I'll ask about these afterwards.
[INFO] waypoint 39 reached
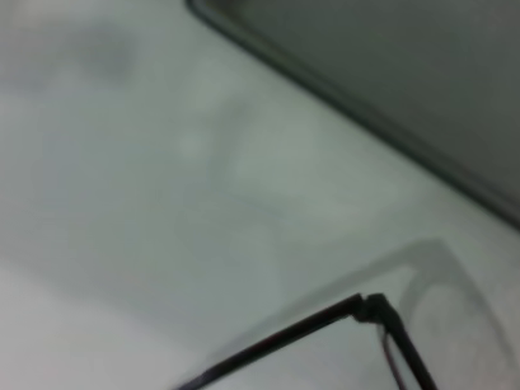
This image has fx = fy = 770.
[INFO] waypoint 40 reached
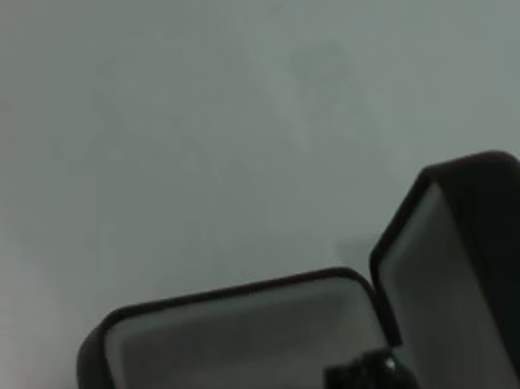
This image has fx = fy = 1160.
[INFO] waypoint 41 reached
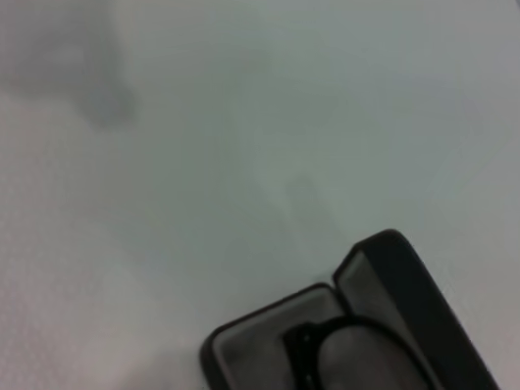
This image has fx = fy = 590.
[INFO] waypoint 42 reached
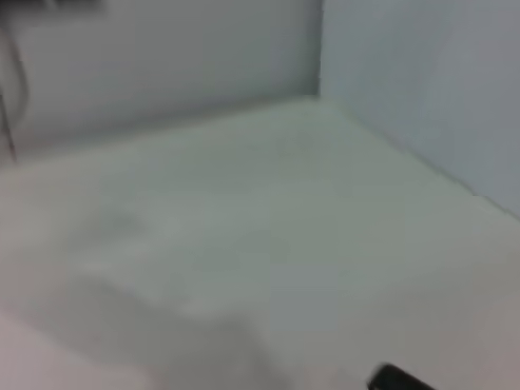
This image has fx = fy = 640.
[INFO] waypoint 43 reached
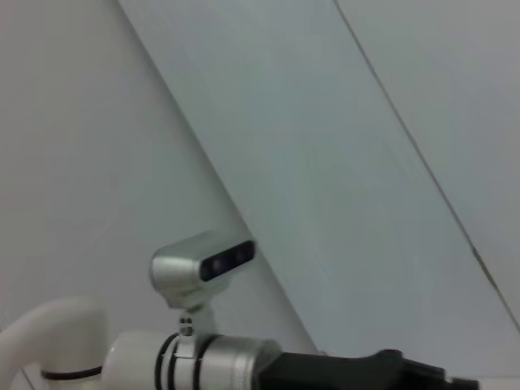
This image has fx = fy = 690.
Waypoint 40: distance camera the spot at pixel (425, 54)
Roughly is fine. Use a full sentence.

The spot at pixel (425, 54) has a depth from the camera of 0.32 meters.

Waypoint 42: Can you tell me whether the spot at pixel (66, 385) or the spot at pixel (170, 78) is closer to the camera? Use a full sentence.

Depth-wise, of the spot at pixel (66, 385) and the spot at pixel (170, 78), the nearer is the spot at pixel (66, 385).

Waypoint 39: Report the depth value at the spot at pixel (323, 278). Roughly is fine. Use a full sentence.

From where the picture was taken, the spot at pixel (323, 278) is about 0.24 meters away.

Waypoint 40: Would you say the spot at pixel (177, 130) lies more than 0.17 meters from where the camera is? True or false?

True.

